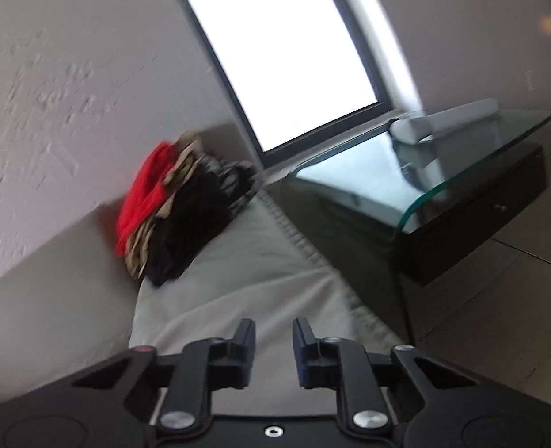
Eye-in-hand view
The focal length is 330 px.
Pixel <483, 227> — depth?
Answer: around 45.6 centimeters
Check if pixel <471, 249> is closer to camera than pixel <30, 189>. Return a boolean.
Answer: true
Is the distance from the camera to pixel <203, 32> greater than the distance to pixel <344, 110>? Return a boolean.
Answer: false
